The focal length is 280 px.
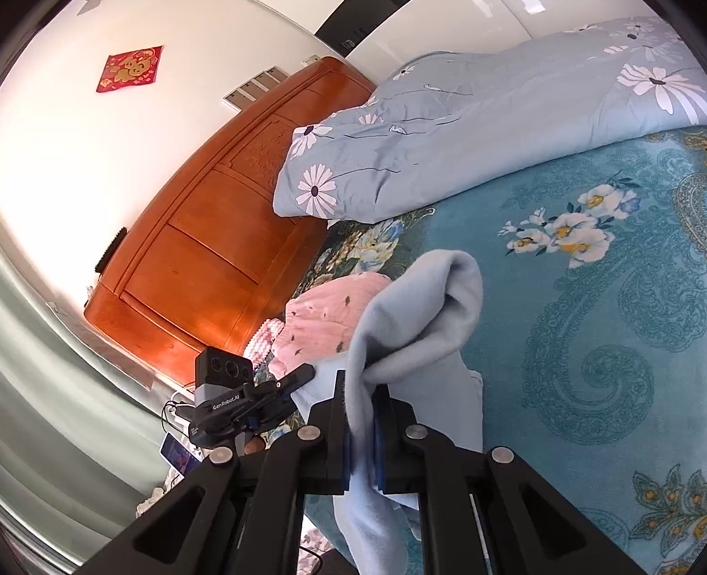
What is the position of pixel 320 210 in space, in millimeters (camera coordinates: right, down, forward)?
(-95, -224, 800)

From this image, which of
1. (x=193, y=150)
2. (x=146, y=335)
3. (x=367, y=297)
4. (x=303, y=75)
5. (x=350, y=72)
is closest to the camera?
(x=367, y=297)

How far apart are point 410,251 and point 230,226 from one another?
0.612 metres

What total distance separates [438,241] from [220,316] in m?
0.683

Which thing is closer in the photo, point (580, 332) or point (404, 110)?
point (580, 332)

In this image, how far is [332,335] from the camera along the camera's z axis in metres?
0.448

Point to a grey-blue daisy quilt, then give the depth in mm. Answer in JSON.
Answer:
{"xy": [472, 128], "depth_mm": 560}

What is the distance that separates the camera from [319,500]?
336 mm

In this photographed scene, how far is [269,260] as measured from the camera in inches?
36.84

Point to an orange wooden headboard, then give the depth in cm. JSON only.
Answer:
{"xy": [198, 247], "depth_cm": 80.1}

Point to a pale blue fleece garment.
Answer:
[430,302]

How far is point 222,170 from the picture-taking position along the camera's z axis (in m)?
0.875

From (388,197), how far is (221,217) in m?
0.551

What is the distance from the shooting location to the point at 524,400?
22.9 cm

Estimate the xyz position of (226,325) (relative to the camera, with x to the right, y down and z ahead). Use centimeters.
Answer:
(-40.8, 11.6, 83.4)

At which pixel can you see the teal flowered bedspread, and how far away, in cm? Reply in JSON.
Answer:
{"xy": [596, 339], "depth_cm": 19.9}

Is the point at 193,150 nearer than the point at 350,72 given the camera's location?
Yes

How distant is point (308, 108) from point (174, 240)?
2.672 ft

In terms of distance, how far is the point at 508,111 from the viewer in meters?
0.475

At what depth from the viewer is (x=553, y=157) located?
14.45 inches

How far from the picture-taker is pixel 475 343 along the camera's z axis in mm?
321
